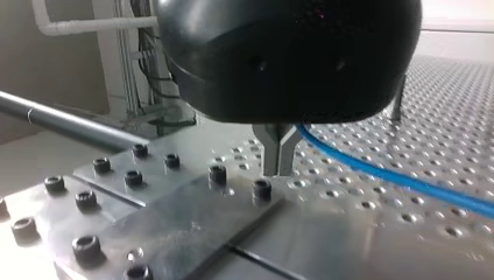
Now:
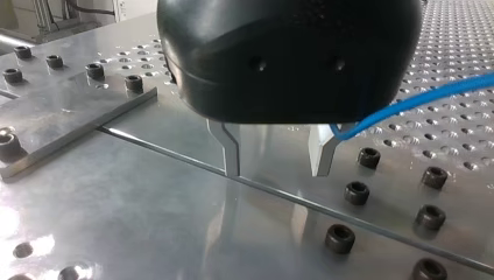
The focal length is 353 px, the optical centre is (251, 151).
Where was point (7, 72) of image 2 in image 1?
[128, 175]
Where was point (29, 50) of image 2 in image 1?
[146, 148]
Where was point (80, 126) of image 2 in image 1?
[215, 249]
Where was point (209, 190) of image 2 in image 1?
out of view
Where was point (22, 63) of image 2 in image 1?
[138, 162]
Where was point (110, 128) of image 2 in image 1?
[245, 250]
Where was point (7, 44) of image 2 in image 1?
[116, 137]
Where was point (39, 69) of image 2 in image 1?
[155, 168]
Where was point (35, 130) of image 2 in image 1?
[166, 254]
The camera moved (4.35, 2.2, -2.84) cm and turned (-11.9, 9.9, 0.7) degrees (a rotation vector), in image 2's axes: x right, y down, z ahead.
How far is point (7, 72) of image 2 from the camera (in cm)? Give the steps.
Match in image 1: (128, 175)
Lens distortion: small
With the camera's turn undone = (128, 175) rotated by (11.9, -9.9, -0.7) degrees = (53, 102)
Disparity in x = 53 - 7 = 46 px
Pixels from centre = 53 - 251 = -198 px
Depth = (focal length * move right - pixels from centre * move ahead) / disparity = (353 * 4.35 - (-198) * (-2.84)) / 46 = (1535.55 - 562.32) / 46 = 973.23 / 46 = 21.2 cm
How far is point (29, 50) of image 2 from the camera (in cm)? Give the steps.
Match in image 1: (146, 148)
Lens distortion: small
With the camera's turn undone = (146, 148) rotated by (11.9, -9.9, -0.7) degrees = (71, 72)
Disparity in x = 71 - 29 = 42 px
Pixels from centre = 71 - 251 = -180 px
Depth = (focal length * move right - pixels from centre * move ahead) / disparity = (353 * 4.35 - (-180) * (-2.84)) / 42 = (1535.55 - 511.2) / 42 = 1024.35 / 42 = 24.4 cm
